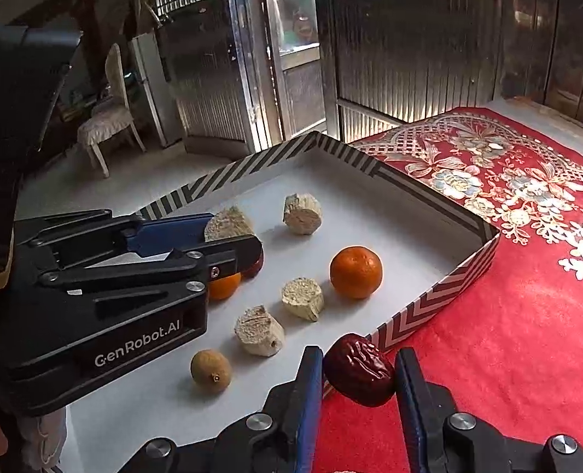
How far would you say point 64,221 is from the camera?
153 millimetres

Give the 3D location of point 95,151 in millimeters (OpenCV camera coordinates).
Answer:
(-1663, -738, 2433)

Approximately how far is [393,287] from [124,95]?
3047 millimetres

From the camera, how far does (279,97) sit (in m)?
1.95

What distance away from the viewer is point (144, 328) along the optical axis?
9.4cm

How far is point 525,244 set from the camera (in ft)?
0.73

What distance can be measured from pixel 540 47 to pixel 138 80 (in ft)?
8.95

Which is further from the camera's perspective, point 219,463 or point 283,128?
point 283,128

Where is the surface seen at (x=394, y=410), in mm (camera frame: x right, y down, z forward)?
(52, 93, 156)

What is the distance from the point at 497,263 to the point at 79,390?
0.26 metres

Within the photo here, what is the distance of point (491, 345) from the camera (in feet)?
0.56

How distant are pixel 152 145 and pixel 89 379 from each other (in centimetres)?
305.5

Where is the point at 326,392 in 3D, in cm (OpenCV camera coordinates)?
(1.7, 8.4, 16.8)

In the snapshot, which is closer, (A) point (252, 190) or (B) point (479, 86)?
(A) point (252, 190)

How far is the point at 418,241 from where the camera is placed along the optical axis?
24.4cm

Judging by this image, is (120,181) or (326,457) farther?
(120,181)

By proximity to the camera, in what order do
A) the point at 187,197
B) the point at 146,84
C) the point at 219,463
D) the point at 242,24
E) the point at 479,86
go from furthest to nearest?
the point at 146,84
the point at 242,24
the point at 479,86
the point at 187,197
the point at 219,463

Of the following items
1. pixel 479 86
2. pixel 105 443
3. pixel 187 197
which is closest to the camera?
pixel 105 443

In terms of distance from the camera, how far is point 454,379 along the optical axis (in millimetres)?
161

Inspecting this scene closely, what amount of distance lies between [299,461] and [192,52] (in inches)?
89.18

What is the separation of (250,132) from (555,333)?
1.99m

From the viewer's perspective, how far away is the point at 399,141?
373 millimetres

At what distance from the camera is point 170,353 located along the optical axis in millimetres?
209
